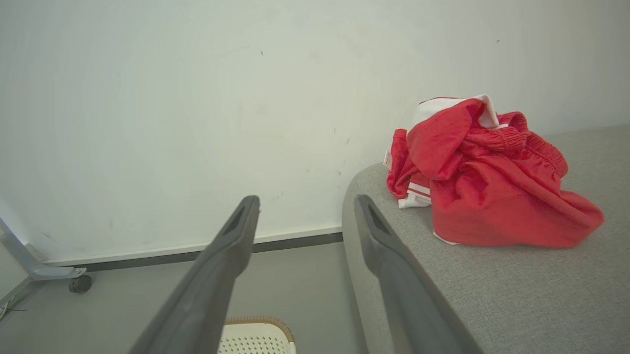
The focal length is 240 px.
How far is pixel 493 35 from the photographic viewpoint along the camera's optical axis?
1.718 feet

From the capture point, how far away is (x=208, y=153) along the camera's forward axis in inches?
25.47

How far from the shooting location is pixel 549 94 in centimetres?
58.4

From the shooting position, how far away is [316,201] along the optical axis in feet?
2.369

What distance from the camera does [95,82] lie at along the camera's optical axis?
0.555 m

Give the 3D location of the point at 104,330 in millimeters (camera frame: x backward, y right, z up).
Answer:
(-629, -585, -373)

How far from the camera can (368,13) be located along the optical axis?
50.5cm

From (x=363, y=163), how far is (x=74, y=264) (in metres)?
1.043

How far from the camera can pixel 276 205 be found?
0.726 meters

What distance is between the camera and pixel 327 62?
21.62 inches

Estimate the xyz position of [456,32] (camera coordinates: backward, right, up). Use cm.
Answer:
(-52.2, 32.2, 37.3)

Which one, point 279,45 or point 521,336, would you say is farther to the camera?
point 279,45

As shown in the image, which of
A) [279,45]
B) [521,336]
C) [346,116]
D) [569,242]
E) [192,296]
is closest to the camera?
[192,296]

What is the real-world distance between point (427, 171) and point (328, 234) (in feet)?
1.716

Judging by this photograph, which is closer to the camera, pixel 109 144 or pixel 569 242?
pixel 569 242

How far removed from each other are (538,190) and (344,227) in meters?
0.369

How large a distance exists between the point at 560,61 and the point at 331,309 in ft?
2.768
